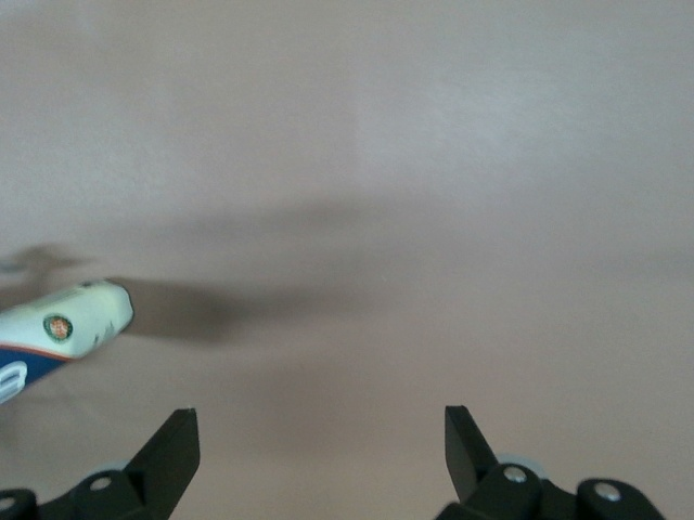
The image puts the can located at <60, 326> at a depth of 16 inches.
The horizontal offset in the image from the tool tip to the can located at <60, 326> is 11 inches left.
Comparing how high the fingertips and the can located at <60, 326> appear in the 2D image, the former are lower.
